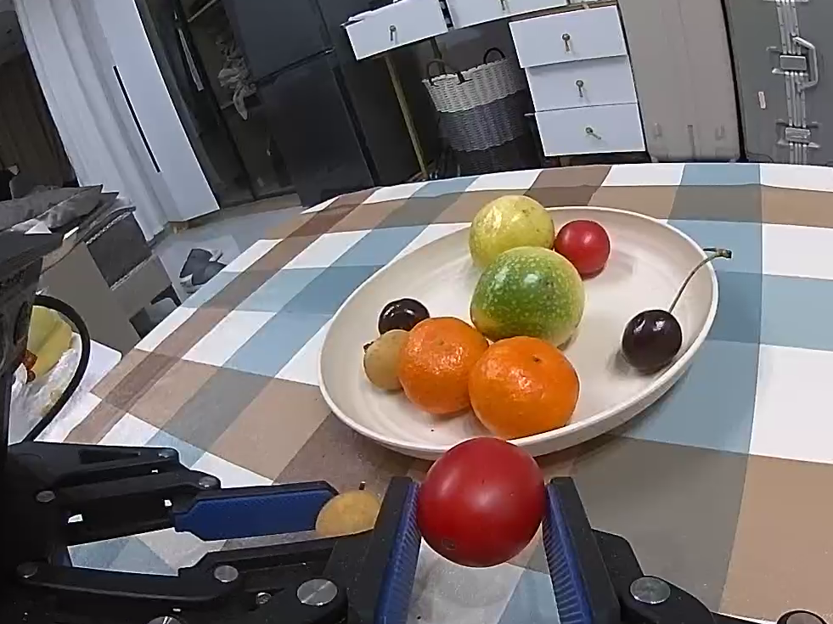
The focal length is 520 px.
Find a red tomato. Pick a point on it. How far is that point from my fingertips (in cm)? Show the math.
Where the fingertips would meet: pixel (484, 509), depth ~ 12.9 cm
Red tomato: pixel (481, 502), depth ~ 11.4 cm
Ahead = object depth - fingertip depth = 11.4 - 12.9 = -1.5 cm
Right of the fingertips ~ -0.1 cm
Down from the fingertips ~ -0.6 cm
Distance = sqrt(ahead**2 + right**2 + down**2) = sqrt((-1.5)**2 + (-0.1)**2 + (-0.6)**2) = 1.6 cm
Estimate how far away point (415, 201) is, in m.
0.530
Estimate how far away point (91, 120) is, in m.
2.651
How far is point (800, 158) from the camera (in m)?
1.350
